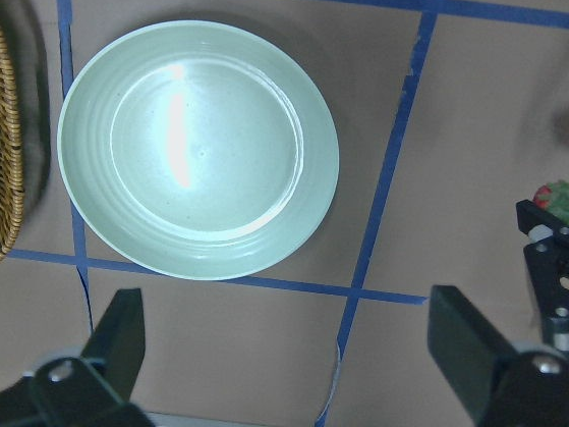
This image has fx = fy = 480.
the plate at column 198, row 144 broader than 40cm Answer: nope
In this picture, how far from the camera is the plate at column 198, row 144? Reply in plain English. Answer: The distance from the camera to the plate at column 198, row 144 is 34.4cm.
